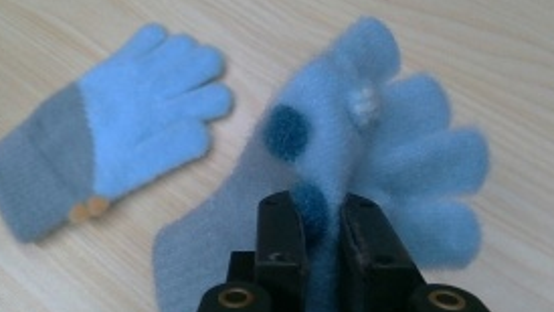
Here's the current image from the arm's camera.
The small light-blue knitted glove at (118, 128) length? No need to be exact. 13 centimeters
